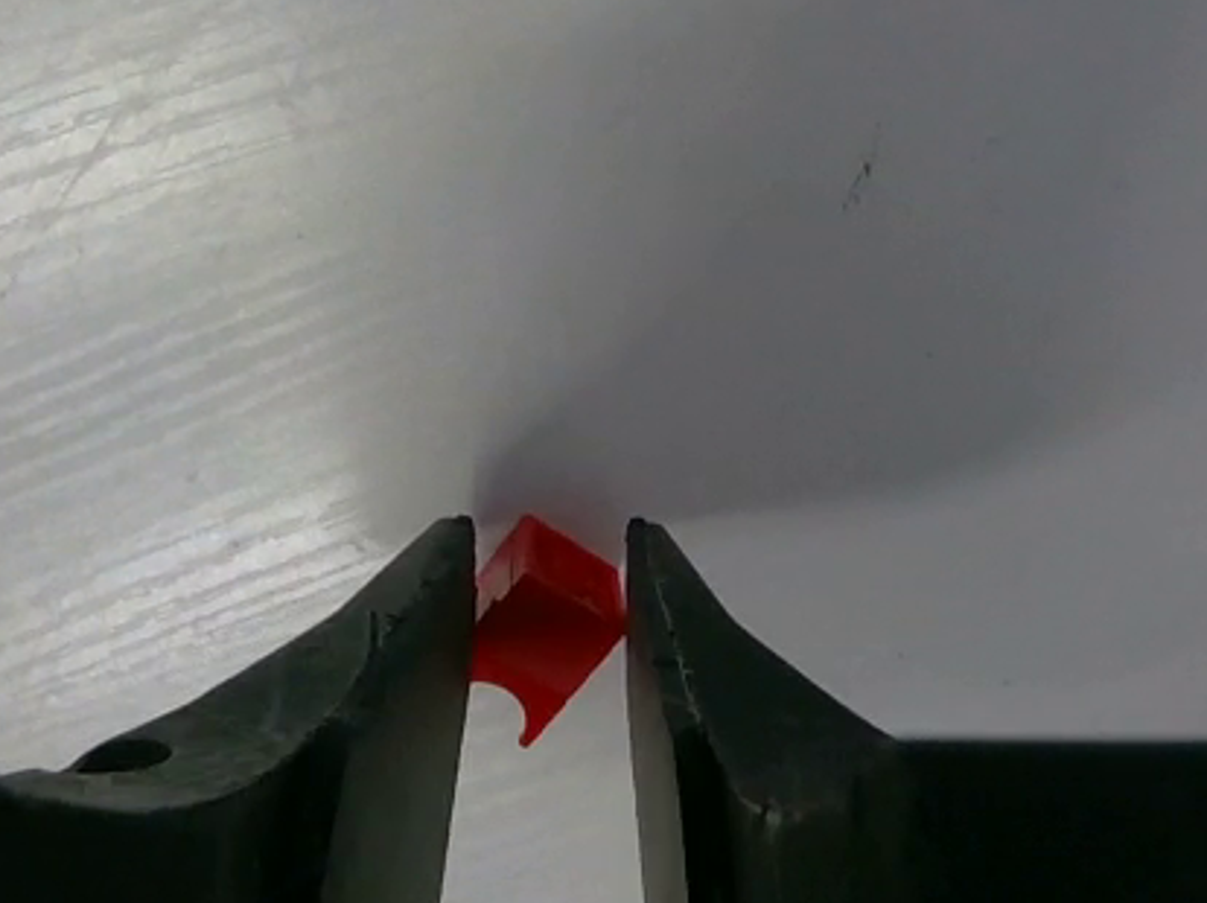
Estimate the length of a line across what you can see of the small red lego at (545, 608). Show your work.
Real span ≈ 2.2 cm
Edge pixels: (483, 682), (592, 553)
Span in pixels = √((592 − 483)² + (682 − 553)²) = 169 px
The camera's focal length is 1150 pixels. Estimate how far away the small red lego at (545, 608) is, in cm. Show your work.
Depth = focal length × real span ÷ span in pixels = 1150 × 2.2 ÷ 169 = 15.0 cm
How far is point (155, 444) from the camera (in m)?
0.148
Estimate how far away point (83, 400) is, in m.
0.145
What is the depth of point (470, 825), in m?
0.173
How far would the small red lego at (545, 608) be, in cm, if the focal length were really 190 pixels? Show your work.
Depth = focal length × real span ÷ span in pixels = 190 × 2.2 ÷ 169 = 2.5 cm
